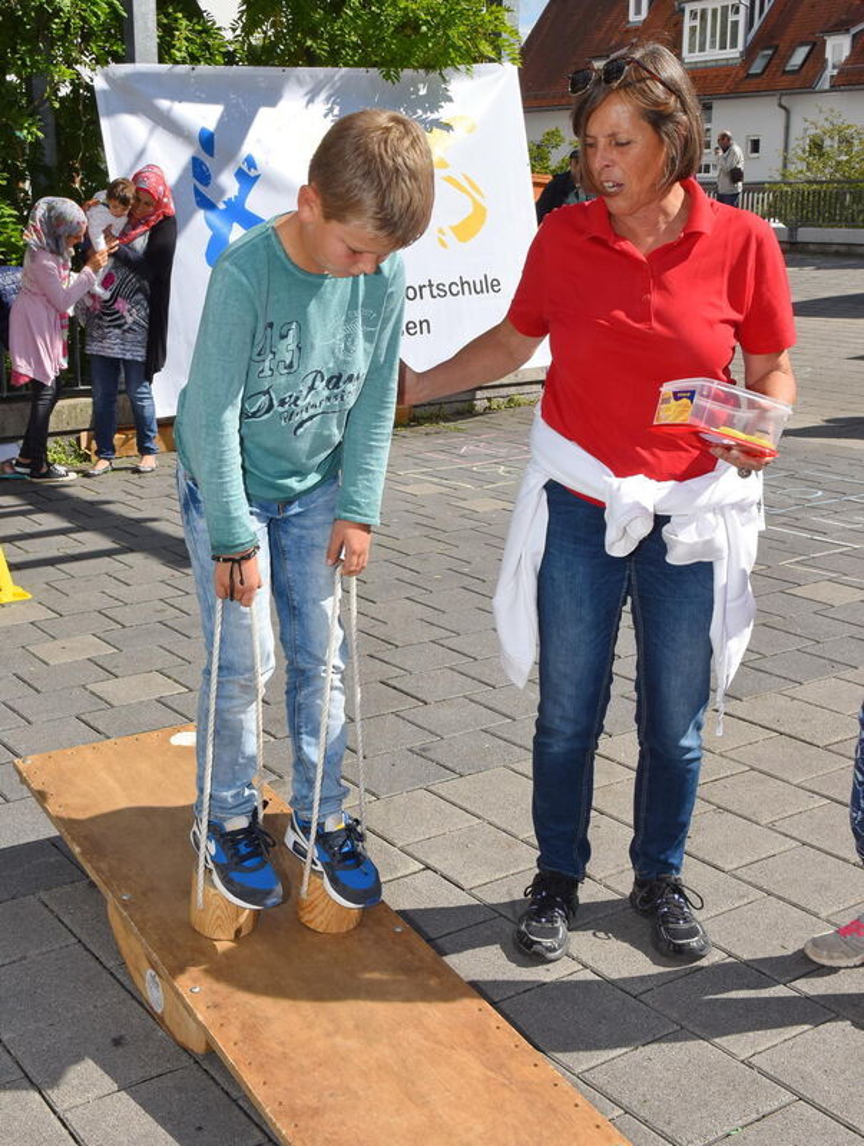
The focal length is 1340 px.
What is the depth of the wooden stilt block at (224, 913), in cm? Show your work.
Opposite edges: (191, 879), (253, 928)
True size ≈ 17.7 cm
Apparent size = √((253 − 191)² + (928 − 879)²) = 79 px
Depth = focal length × true size / apparent size = 1340 × 17.7 / 79 = 300.2 cm
